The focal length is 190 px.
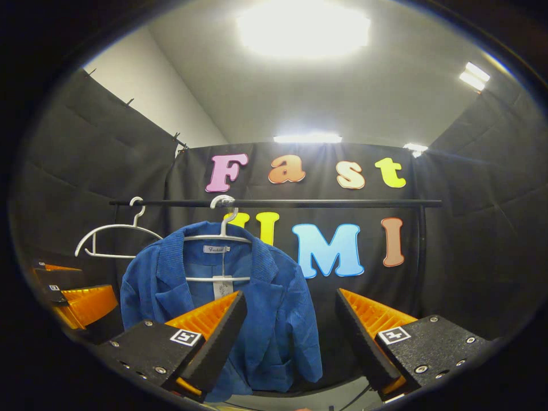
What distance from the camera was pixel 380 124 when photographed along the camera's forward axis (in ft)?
6.508

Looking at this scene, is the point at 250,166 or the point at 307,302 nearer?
the point at 307,302

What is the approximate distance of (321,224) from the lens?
2.959ft

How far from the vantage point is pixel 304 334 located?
35.8 centimetres

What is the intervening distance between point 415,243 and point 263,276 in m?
0.940

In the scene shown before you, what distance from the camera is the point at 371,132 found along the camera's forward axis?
217.3 centimetres

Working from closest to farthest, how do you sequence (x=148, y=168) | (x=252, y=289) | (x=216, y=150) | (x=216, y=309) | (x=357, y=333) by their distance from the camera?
(x=357, y=333) → (x=216, y=309) → (x=252, y=289) → (x=148, y=168) → (x=216, y=150)

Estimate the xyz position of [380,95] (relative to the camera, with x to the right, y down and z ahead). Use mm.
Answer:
(1198, -1496, 1496)

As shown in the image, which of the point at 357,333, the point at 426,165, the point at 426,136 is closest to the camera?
the point at 357,333

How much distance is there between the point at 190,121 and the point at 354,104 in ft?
6.590

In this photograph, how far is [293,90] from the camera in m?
1.716

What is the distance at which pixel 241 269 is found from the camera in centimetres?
35.7

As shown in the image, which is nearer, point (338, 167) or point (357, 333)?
point (357, 333)

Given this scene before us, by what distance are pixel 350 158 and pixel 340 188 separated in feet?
0.937

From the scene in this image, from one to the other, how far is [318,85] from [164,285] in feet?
7.407

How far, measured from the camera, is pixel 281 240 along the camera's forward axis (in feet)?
2.953

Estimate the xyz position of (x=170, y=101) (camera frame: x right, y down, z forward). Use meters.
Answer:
(-1.176, -1.301, 1.469)

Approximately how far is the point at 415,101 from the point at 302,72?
4.711 ft

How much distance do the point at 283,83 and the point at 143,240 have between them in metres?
2.110

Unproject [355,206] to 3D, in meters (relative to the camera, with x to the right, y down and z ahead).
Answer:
(0.151, 0.001, 0.316)

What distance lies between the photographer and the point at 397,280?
0.731 meters

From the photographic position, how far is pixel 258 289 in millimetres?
331

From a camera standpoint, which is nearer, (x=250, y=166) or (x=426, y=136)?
(x=250, y=166)
